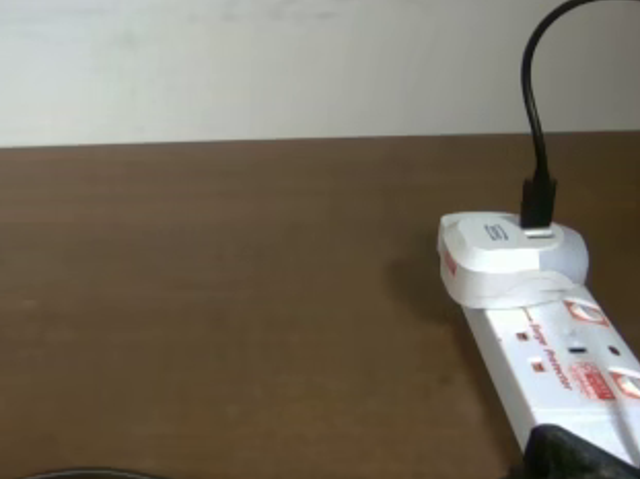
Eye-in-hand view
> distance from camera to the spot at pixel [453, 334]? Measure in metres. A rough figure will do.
0.40 m
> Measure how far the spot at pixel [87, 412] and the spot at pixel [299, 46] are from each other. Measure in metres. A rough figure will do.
0.38 m
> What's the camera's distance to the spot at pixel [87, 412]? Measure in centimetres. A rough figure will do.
33 cm
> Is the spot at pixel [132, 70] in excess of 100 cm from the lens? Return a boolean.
false
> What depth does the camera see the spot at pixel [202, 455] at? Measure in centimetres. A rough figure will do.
32 cm
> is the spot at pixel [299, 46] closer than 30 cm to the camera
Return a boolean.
false
